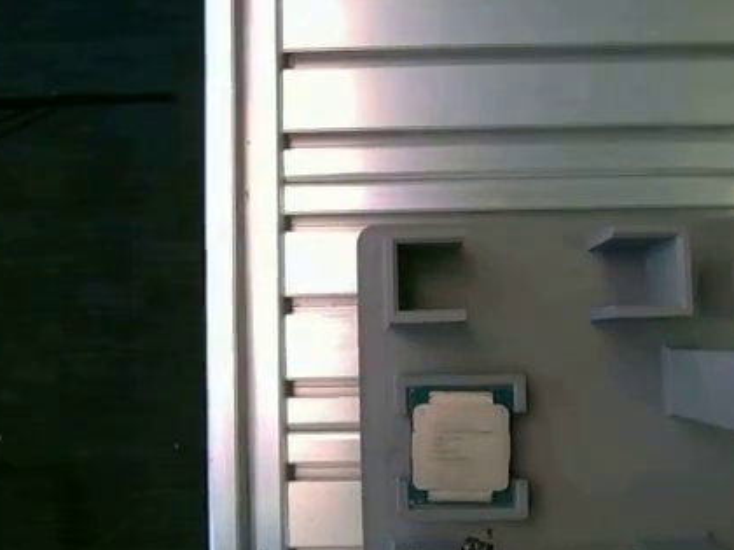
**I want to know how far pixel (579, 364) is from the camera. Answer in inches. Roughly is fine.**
Roughly 12 inches from the viewpoint.

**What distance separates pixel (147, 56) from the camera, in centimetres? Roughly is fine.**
122 centimetres or so.

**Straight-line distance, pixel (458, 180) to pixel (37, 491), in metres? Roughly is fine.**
1.11 metres

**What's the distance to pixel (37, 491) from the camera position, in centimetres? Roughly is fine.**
Depth: 117 centimetres.

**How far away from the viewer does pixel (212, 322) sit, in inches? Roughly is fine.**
Roughly 13 inches.

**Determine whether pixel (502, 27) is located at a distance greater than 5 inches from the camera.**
yes

